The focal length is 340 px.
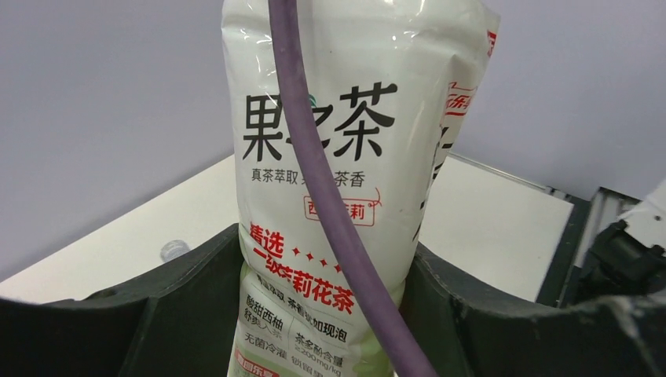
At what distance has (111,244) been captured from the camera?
61.6 centimetres

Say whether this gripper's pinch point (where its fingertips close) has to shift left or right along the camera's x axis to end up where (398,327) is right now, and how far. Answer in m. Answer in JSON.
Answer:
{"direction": "right", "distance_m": 0.021}

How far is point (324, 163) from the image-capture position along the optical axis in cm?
8.6

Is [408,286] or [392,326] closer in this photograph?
[392,326]

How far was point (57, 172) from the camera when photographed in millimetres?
558

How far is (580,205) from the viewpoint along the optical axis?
70.3 centimetres

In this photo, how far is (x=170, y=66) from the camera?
2.086 feet

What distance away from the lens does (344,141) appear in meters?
0.088

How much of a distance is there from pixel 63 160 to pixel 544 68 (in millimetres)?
908

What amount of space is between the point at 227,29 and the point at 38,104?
1.891 feet

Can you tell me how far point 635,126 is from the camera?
63.3cm

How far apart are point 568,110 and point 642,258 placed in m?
0.383

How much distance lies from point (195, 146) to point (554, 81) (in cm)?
76.8

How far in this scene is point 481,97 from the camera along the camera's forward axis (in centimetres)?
79.3

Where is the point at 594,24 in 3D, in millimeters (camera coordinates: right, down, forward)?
(470, -299, 598)

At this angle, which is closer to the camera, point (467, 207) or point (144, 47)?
point (144, 47)

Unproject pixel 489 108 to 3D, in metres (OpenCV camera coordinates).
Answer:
(0.373, -0.197, 0.795)

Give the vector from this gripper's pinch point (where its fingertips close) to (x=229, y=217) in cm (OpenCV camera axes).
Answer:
(-19.5, 3.3, 52.2)

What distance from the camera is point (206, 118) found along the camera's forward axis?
75.1cm

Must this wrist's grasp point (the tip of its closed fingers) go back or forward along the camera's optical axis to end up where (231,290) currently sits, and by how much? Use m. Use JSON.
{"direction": "back", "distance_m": 0.028}

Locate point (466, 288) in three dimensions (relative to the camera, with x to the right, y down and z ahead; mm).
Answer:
(32, 23, 81)

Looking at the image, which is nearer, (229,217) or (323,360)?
(323,360)

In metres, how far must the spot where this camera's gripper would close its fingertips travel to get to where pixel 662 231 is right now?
0.476

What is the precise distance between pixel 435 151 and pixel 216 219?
2.072 ft

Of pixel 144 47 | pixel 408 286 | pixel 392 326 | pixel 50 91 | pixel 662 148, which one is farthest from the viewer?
pixel 662 148

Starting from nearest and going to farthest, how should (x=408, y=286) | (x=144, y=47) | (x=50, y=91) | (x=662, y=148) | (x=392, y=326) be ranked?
(x=392, y=326), (x=408, y=286), (x=50, y=91), (x=144, y=47), (x=662, y=148)

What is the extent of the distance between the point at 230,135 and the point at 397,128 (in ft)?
2.605
